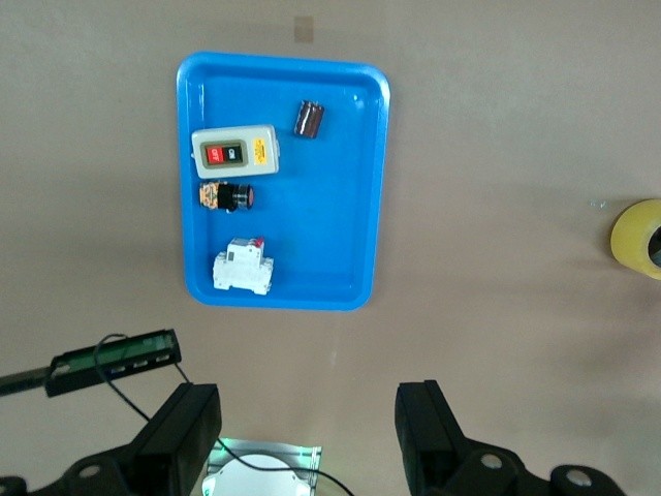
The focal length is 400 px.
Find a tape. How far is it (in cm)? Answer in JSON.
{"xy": [636, 229], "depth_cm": 55.1}
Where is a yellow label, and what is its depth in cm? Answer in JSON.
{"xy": [258, 144], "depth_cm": 48.8}
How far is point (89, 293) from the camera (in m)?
0.592
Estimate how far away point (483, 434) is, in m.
0.700
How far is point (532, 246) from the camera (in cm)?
59.7
